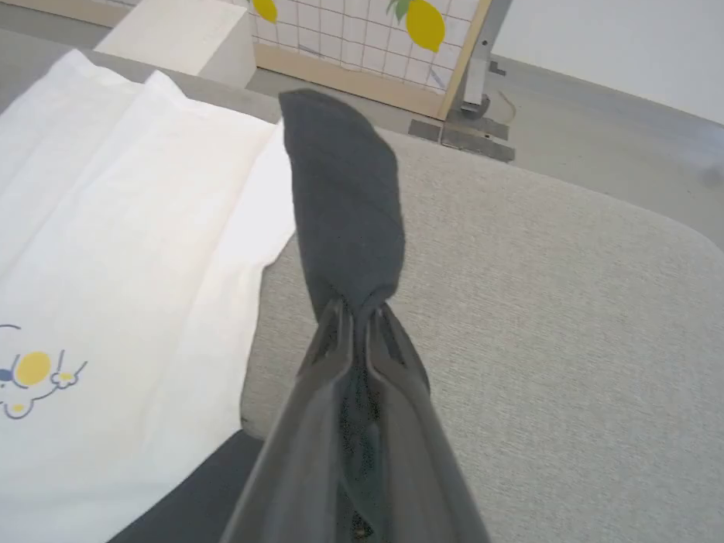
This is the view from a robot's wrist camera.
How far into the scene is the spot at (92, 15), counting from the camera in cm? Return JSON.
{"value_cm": 91.7}

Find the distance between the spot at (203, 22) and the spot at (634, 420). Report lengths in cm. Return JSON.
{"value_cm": 95.5}

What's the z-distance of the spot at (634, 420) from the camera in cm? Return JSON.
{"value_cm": 28.9}

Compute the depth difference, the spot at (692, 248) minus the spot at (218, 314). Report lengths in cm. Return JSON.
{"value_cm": 11.7}

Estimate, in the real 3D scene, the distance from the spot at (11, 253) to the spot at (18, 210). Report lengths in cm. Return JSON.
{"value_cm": 4.1}

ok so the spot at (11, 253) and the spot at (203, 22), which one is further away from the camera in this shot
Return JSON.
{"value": "spot at (203, 22)"}

